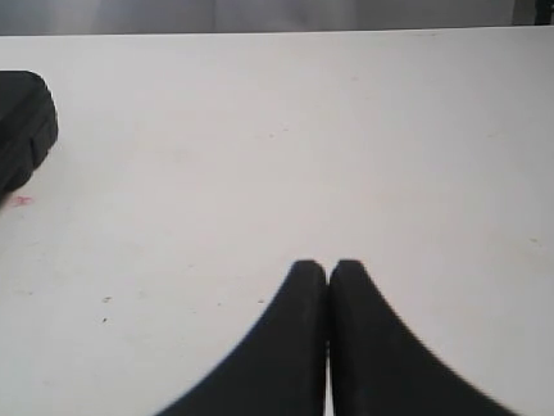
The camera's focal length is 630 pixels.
Operator: Which of the spot at pixel (13,199) or the spot at pixel (380,249) is the shorter distance from the camera? Tell me briefly.
Robot: Closer: the spot at pixel (380,249)
Operator: Which of the spot at pixel (400,159) or the spot at pixel (94,285) is the shorter distance from the camera? Tell me briefly.
Robot: Closer: the spot at pixel (94,285)
Operator: Which of the spot at pixel (508,194) or the spot at pixel (159,100) is the shorter distance from the camera? Tell me briefly.
Robot: Closer: the spot at pixel (508,194)
Operator: Depth reading at the spot at pixel (471,126)? (in cm) Answer in a sentence.
Robot: That's 50.0 cm.
